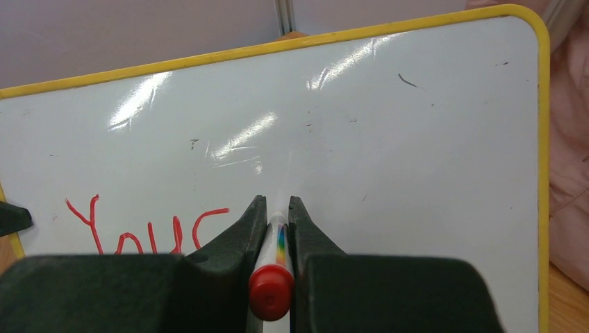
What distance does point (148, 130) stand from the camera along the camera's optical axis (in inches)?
7.09

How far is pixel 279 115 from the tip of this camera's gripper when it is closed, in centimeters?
5.4

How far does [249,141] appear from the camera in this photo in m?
0.178

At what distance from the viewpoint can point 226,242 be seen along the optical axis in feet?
0.292

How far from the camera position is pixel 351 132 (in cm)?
17.4

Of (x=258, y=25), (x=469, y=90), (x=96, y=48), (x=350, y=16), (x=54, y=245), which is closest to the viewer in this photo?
(x=469, y=90)

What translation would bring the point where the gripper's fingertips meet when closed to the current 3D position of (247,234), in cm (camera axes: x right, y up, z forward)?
(-0.8, -0.3, -5.4)

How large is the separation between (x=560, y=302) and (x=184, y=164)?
36.0 cm

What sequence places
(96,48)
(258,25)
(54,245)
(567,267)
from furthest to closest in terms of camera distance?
(258,25) > (96,48) > (567,267) > (54,245)

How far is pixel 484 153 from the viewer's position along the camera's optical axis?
6.85 inches

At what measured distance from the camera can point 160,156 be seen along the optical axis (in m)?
0.183

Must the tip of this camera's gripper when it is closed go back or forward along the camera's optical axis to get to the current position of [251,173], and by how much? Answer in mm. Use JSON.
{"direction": "forward", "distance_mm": 33}

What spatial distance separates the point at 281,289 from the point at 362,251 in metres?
0.129

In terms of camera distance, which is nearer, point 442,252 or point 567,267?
point 442,252

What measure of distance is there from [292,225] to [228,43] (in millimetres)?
693

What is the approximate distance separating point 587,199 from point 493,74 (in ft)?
0.580

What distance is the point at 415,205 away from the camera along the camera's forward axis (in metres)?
0.180

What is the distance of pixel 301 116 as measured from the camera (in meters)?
0.174

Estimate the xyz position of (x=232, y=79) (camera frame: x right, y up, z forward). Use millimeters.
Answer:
(-34, 49, 172)

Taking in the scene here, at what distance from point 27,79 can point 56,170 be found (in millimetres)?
457

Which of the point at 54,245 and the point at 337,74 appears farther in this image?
the point at 54,245

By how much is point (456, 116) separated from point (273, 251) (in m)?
0.142

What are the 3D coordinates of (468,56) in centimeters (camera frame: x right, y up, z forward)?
(9.9, 6.1, 16.6)

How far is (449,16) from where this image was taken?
16.4cm

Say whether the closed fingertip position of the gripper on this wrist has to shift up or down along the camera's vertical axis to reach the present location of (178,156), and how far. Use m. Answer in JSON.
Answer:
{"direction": "up", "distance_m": 0.025}

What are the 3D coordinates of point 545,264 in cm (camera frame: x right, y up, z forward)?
(15.9, -6.3, 18.5)

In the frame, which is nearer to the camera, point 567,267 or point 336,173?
point 336,173
